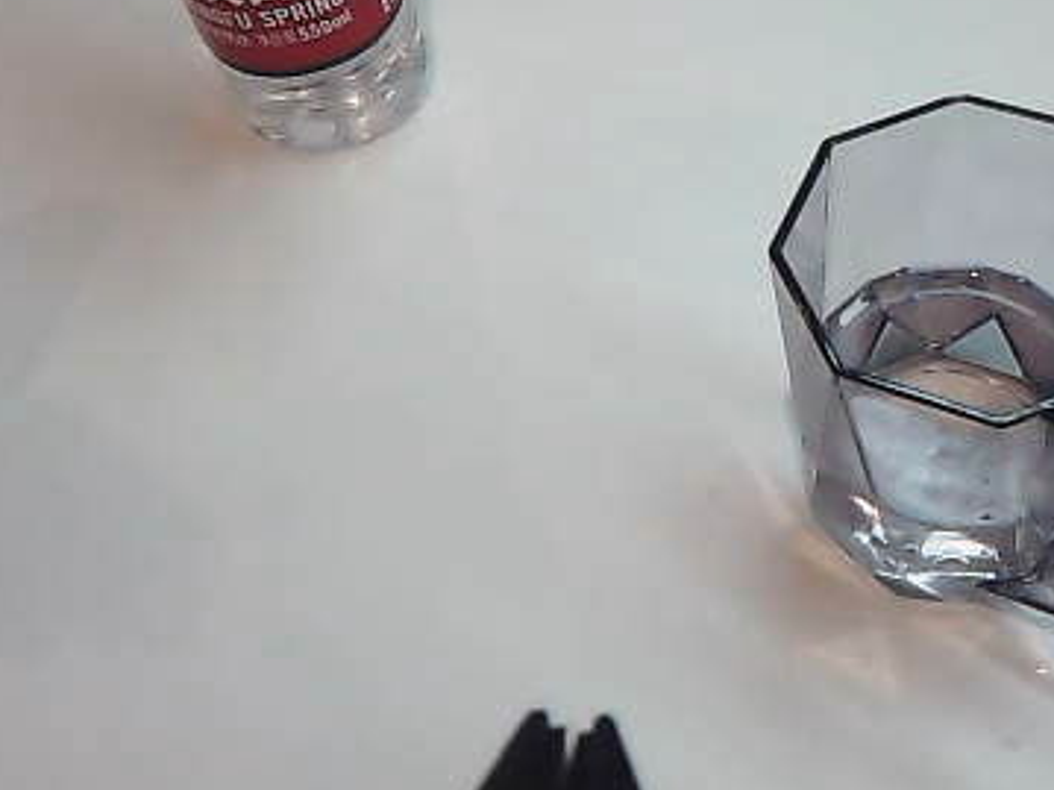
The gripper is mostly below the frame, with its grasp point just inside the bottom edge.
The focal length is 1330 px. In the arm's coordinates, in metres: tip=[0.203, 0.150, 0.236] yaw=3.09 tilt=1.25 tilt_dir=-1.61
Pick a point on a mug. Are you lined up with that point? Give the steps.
Mug: pixel (993, 315)
Going straight down, the gripper lands: below the picture
Gap right in the picture ≈ 0.071 m
Gap up in the picture ≈ 0.171 m
Picture right, in the arm's axes = (cos(yaw), sin(yaw)) = (cos(3.09), sin(3.09)) = (-0.999, 0.052)
Picture up, in the arm's axes = (-sin(yaw), cos(yaw)) = (-0.052, -0.999)
Move = gap right × picture right + gap up × picture up = 0.071 × (-0.999, 0.052) + 0.171 × (-0.052, -0.999) = (-0.080, -0.167) m
New position = tip + move = (0.203, 0.150) + (-0.080, -0.167) = (0.123, -0.017) m
Length of the move = √((-0.080)² + (-0.167)²) = 0.185 m
Lined up (within 0.02 m)? 0.185 ≥ 0.02, so no
